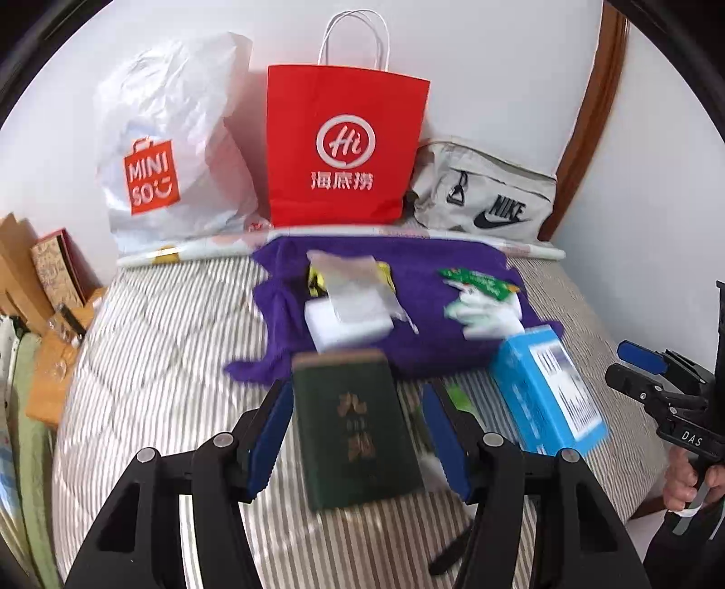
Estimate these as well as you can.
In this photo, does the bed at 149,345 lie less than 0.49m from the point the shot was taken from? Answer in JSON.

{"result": true}

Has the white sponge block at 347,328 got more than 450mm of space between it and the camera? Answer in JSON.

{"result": false}

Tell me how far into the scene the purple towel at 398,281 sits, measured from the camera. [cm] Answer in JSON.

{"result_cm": 38.3}

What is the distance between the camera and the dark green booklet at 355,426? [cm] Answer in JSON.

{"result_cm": 18.3}

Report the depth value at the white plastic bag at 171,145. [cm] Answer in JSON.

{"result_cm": 24.0}

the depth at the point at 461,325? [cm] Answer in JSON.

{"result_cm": 33.7}

